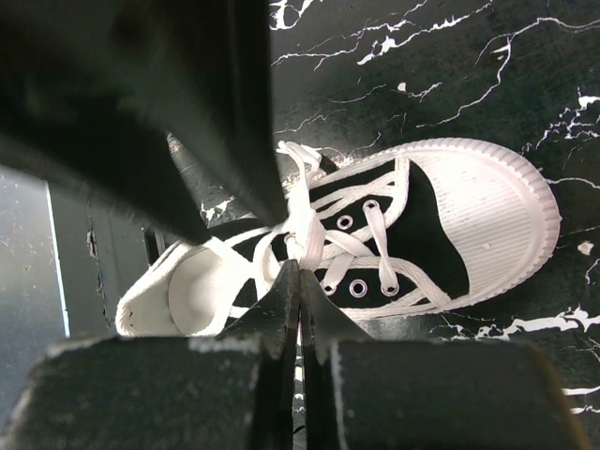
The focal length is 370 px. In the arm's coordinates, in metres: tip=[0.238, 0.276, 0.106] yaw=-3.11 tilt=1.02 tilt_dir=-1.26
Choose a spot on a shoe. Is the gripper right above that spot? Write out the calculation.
Shoe: at (434, 225)
Where the gripper would land: (299, 276)
Offset right in the picture ≈ 0.049 m
Offset up in the picture ≈ 0.023 m
Picture right, in the arm's axes = (cos(yaw), sin(yaw)) = (cos(-3.11), sin(-3.11)) = (-1.000, -0.032)
Picture up, in the arm's axes = (-sin(yaw), cos(yaw)) = (0.032, -1.000)
Move = offset right · picture right + offset up · picture up = 0.049 · (-1.000, -0.032) + 0.023 · (0.032, -1.000) = (-0.048, -0.025) m
New position = tip + move = (0.238, 0.276) + (-0.048, -0.025) = (0.190, 0.251) m
Distance to move = √((-0.048)² + (-0.025)²) = 0.054 m
Lined up (within 0.02 m)? 0.054 ≥ 0.02, so no
